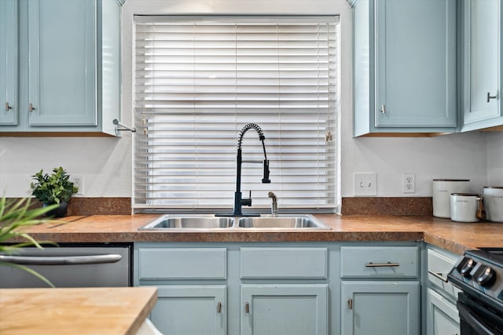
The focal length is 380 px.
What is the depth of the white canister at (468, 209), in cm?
210.4
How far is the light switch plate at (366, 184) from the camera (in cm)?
242.8
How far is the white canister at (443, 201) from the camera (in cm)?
227.0
